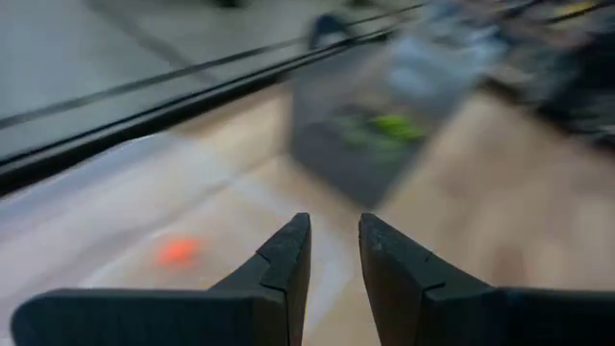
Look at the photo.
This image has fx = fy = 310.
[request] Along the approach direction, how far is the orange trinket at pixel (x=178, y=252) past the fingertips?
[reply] 3.8 inches
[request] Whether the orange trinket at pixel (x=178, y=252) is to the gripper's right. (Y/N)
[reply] N
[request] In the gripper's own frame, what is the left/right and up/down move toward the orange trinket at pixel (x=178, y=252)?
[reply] 4.2 inches to the left, then 3.0 inches down
